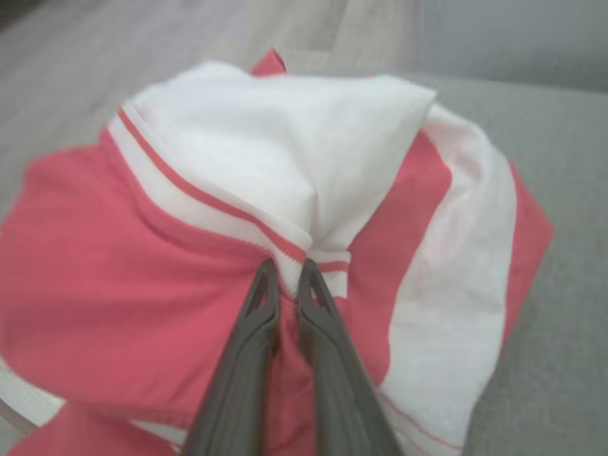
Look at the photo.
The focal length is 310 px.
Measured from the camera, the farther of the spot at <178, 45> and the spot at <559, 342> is the spot at <178, 45>.
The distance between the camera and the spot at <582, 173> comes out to 21.2 cm.
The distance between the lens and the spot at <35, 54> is 121.4 cm.
